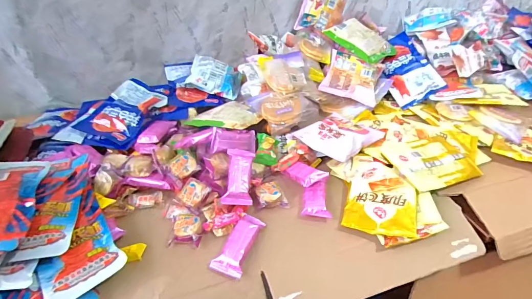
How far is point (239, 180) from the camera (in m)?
0.510
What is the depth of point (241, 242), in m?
0.455
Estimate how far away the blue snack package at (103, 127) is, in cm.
64.4
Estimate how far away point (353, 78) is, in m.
0.673
